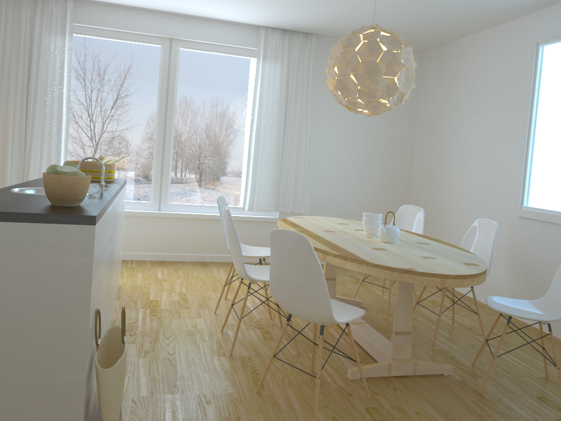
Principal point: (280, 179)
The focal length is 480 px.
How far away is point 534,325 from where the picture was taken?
406 centimetres

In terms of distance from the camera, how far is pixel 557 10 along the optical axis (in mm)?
4051

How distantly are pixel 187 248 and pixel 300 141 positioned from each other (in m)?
1.78

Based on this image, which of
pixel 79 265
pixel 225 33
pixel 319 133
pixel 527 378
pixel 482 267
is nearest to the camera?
pixel 79 265

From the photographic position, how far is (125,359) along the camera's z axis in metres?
2.19

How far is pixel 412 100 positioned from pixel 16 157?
14.9ft

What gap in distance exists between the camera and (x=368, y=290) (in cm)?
483

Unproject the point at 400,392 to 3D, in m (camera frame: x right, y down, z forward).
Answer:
(0.66, 1.18, 2.68)

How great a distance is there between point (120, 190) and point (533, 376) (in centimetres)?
300

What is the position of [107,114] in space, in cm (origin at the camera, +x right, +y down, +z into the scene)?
(-188, -71, 526)

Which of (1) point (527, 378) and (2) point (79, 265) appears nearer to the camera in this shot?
(2) point (79, 265)

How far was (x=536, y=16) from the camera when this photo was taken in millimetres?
4273

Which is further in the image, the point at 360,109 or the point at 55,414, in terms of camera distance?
the point at 360,109

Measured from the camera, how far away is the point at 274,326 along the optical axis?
11.8 feet

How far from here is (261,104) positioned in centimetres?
556

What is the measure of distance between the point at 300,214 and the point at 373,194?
3.20ft

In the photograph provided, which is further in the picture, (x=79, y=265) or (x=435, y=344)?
(x=435, y=344)

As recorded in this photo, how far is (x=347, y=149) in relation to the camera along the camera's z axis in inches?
232

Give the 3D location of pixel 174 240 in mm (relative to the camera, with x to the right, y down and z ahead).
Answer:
(-1188, 684, 5435)

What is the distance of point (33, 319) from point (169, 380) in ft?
3.10

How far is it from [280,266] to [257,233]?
3.28m

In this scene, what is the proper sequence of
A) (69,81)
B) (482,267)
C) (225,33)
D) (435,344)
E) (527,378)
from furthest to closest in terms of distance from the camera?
1. (225,33)
2. (69,81)
3. (435,344)
4. (527,378)
5. (482,267)

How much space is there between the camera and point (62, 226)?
6.35ft
